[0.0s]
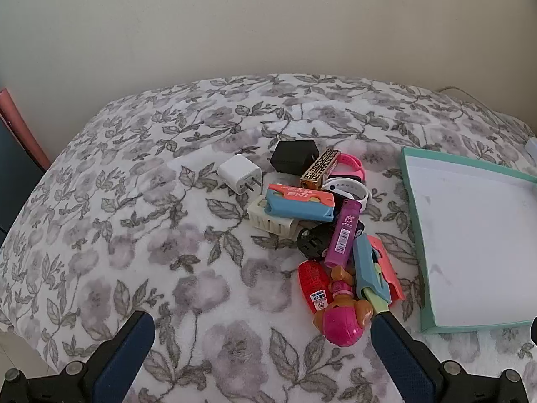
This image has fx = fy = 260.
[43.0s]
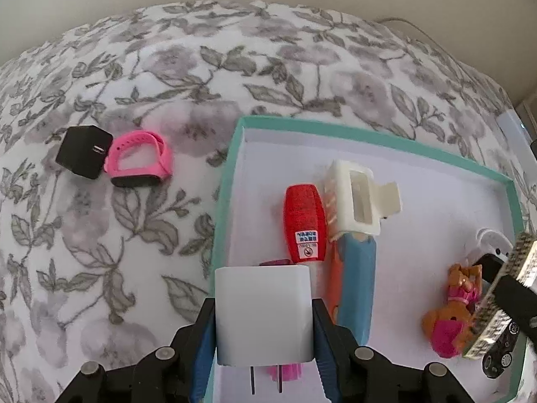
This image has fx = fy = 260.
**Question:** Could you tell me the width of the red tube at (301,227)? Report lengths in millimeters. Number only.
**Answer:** 28

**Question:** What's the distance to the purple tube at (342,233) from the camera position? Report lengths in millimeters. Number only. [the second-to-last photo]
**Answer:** 227

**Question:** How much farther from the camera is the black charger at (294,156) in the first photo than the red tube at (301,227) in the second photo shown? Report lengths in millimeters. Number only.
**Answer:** 142

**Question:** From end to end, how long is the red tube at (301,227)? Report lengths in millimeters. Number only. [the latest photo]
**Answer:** 51

